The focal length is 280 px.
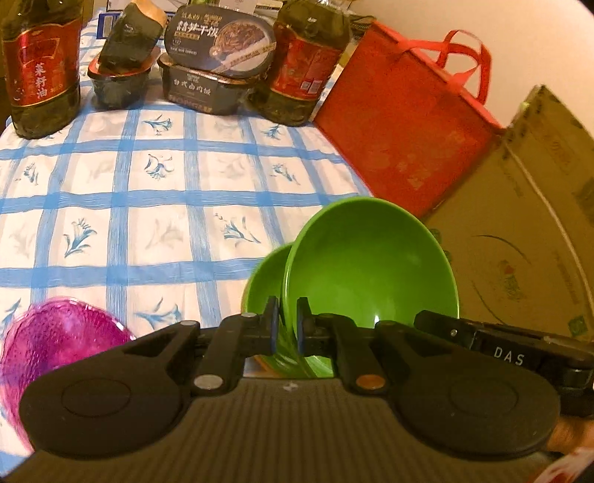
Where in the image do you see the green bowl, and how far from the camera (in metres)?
[371, 268], 0.222 metres

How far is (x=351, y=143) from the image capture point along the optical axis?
556 millimetres

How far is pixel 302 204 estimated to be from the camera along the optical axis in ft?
1.510

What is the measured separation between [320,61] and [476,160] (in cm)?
34.0

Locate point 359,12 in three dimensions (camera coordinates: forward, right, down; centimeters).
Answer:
(126.4, 43.2, -137.9)

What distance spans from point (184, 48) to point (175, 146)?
0.195 m

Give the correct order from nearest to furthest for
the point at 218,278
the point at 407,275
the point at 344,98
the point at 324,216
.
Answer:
the point at 324,216 < the point at 407,275 < the point at 218,278 < the point at 344,98

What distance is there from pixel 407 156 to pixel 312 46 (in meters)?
0.274

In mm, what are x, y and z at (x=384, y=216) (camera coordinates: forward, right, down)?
(203, 72, -15)

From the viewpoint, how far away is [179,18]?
1.183ft

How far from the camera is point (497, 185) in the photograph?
1.155 feet

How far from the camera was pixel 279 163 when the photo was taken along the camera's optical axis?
49.6 cm

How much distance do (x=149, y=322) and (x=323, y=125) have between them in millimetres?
537

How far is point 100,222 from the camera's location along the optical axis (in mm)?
307

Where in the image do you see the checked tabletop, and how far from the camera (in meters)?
(148, 185), 0.366 meters

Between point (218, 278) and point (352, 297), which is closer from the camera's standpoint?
point (352, 297)

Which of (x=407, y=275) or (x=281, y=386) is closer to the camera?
(x=281, y=386)

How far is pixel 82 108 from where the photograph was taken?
0.391 metres

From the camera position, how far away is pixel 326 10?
38.4cm
